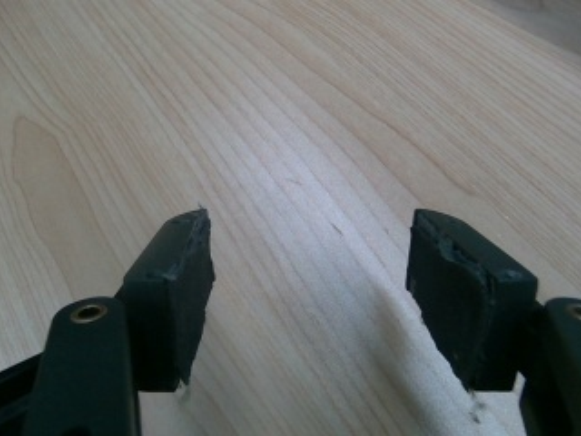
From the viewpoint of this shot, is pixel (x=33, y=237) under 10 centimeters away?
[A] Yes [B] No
[B]
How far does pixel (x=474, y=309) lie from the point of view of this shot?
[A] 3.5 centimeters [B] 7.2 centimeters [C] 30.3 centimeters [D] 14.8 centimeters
[B]
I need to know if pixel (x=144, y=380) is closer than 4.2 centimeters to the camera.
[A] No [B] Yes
[A]
